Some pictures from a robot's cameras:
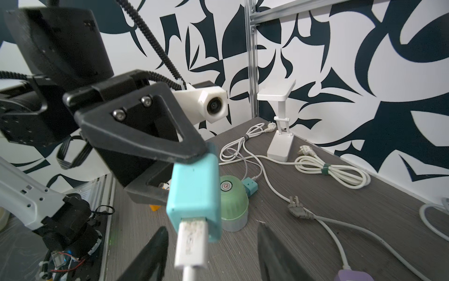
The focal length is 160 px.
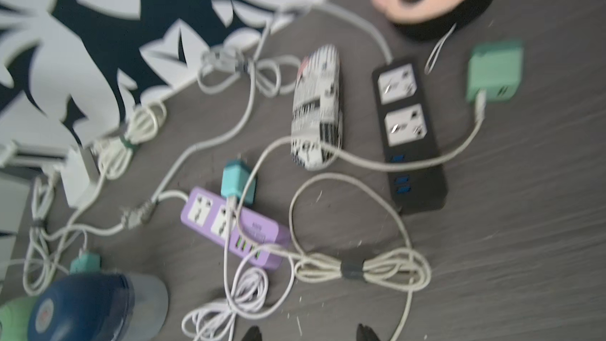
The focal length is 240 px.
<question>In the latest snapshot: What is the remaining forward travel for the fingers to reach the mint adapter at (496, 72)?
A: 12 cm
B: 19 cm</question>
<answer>B</answer>
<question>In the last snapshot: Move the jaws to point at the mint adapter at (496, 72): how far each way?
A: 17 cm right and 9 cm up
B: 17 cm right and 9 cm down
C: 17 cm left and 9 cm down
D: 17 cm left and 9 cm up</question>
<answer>A</answer>
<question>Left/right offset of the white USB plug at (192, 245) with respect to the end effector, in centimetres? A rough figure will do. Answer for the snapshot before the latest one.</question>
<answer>1 cm left</answer>
